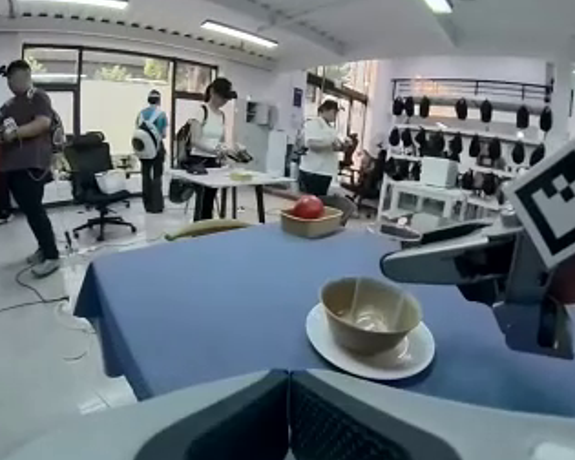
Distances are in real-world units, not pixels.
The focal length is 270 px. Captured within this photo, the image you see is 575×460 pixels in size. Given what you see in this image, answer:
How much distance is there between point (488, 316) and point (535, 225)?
11.10 inches

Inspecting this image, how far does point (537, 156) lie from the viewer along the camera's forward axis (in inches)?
94.88

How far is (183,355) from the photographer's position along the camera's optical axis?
26.1 centimetres

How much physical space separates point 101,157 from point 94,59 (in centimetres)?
221.3

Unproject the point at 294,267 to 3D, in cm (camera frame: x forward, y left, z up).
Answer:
(49.1, -1.3, -6.7)

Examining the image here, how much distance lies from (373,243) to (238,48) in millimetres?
5663

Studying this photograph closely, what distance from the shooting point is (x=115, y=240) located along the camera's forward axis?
2.582 metres

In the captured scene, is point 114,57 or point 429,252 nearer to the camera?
point 429,252

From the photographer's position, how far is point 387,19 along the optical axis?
3.163m

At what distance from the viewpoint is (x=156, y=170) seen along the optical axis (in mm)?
3414

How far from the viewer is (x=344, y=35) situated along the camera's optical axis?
396.1cm

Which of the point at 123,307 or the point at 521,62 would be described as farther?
the point at 521,62

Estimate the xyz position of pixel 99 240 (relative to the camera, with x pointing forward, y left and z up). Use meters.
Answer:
(2.539, 1.951, -0.097)

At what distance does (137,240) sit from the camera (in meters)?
2.633

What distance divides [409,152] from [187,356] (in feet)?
12.677

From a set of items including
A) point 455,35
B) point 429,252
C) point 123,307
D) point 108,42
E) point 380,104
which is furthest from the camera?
point 380,104

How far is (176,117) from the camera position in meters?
4.790
